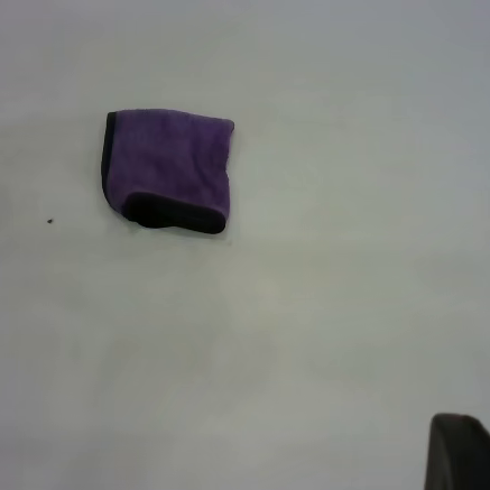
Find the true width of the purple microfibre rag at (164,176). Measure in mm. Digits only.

107

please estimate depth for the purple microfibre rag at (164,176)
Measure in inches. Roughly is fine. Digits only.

23

